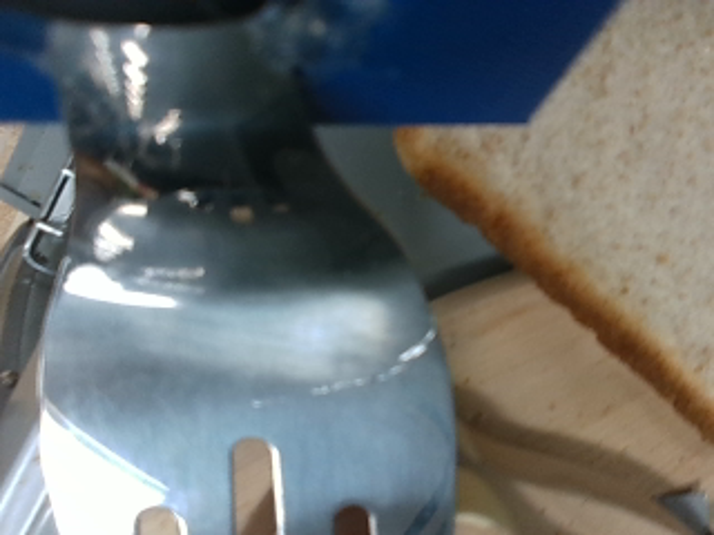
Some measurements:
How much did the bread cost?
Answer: The photo can't tell.
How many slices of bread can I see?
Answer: Just one.
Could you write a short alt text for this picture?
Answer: A close-up of a shiny slotted metal utensil beside a slice of bread, with a wooden surface below.
Distance of the metal slotted spatula at <246, 335> from the lens? Round it. Answer in a sentence.
Answer: It's 3 inches away.
